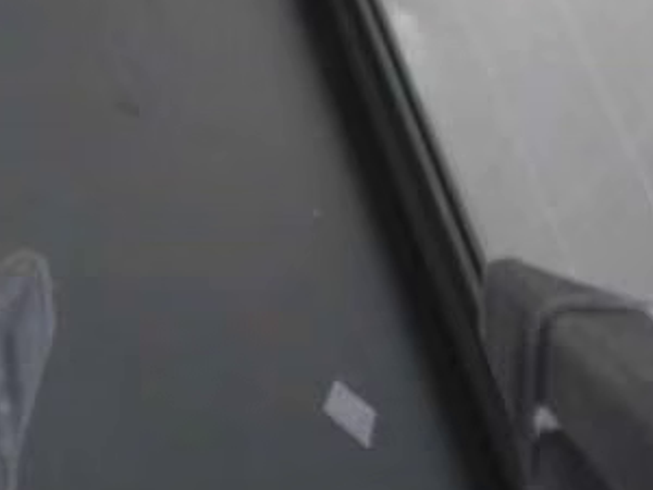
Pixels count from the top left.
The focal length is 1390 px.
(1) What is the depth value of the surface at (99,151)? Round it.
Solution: 0.52m
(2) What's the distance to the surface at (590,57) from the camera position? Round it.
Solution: 0.60m
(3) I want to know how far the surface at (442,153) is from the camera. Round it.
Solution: 0.64m
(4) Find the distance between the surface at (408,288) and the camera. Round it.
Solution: 0.60m
